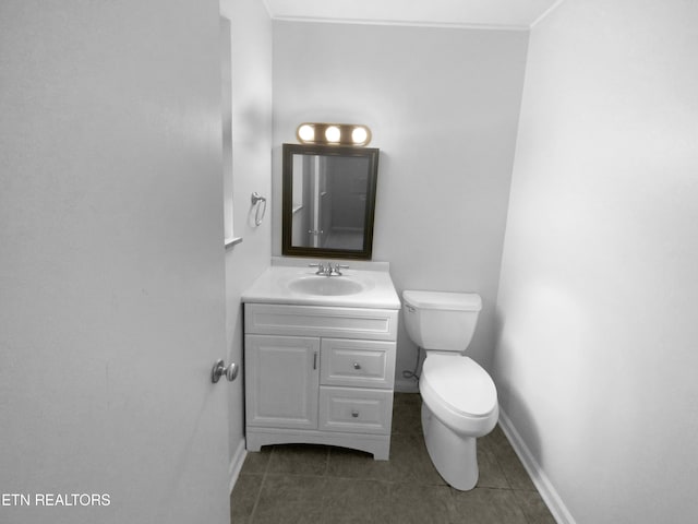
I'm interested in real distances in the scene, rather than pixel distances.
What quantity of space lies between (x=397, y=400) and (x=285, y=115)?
196 centimetres

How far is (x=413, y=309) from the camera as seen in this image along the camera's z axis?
7.22ft

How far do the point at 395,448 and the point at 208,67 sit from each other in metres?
1.99

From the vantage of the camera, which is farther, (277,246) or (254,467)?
(277,246)

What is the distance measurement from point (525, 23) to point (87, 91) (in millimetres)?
2356

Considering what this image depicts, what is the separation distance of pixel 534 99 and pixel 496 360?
61.8 inches

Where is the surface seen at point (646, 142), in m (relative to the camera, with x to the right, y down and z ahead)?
(0.97, -0.39, 1.23)

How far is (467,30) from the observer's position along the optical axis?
2.15 m

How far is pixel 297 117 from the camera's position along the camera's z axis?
2.26m

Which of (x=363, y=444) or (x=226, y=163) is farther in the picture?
(x=363, y=444)

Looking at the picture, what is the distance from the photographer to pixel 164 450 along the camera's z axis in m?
0.72

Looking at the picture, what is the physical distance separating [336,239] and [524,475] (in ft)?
5.35

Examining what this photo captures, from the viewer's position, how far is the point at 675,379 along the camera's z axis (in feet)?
3.55

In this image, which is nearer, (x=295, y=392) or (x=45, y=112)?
(x=45, y=112)

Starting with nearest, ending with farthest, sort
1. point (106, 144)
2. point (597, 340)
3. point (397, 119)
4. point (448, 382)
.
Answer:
1. point (106, 144)
2. point (597, 340)
3. point (448, 382)
4. point (397, 119)

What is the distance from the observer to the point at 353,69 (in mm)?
2199

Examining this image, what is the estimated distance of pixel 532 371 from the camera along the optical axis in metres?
1.95

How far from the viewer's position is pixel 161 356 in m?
0.70

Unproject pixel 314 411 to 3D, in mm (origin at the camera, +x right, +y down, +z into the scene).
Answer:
(-176, 763, 1936)

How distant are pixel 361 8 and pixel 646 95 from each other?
1.42 metres

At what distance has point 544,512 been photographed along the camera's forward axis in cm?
169

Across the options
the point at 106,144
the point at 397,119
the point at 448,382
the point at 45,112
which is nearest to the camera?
the point at 45,112

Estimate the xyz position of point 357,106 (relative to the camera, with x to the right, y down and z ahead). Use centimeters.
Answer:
(5, -92, 224)
